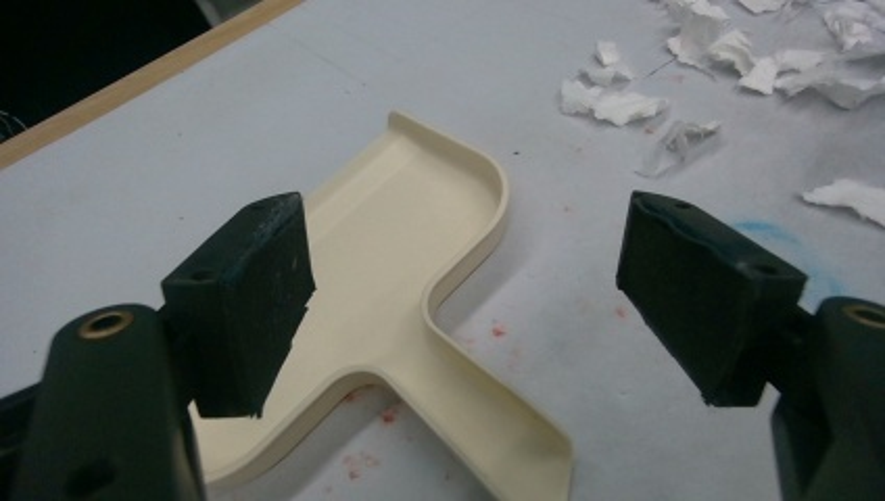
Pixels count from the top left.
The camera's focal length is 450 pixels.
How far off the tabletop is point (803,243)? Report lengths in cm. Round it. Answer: 0 cm
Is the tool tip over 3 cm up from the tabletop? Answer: Yes
